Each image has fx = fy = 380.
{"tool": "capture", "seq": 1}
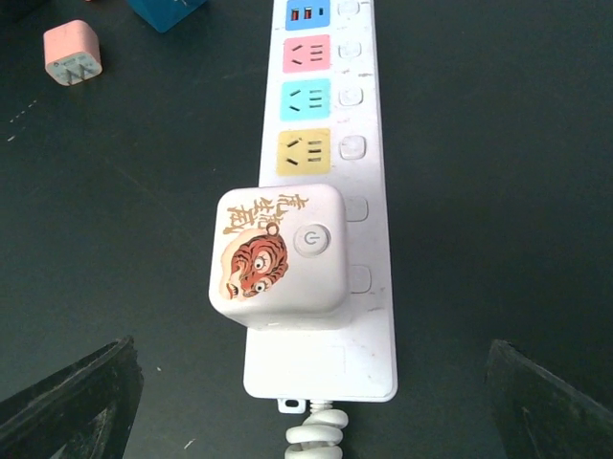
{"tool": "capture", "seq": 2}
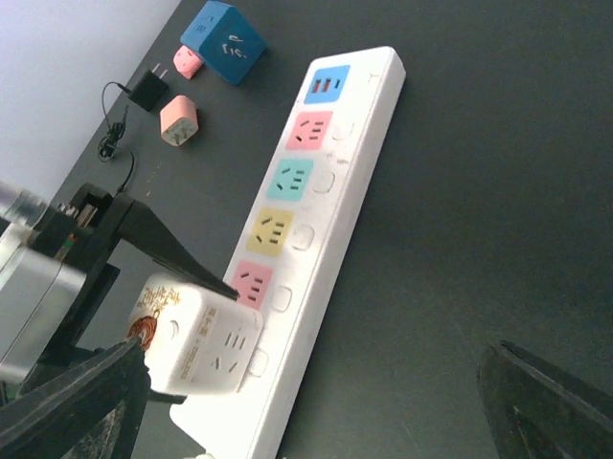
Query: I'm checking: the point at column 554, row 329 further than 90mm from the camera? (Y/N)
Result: Y.
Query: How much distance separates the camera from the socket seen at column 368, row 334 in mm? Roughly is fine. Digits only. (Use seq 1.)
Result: 190
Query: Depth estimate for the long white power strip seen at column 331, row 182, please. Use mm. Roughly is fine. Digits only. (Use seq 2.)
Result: 254
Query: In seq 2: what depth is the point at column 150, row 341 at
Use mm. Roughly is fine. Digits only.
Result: 203
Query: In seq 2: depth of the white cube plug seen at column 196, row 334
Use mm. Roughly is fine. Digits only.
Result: 198
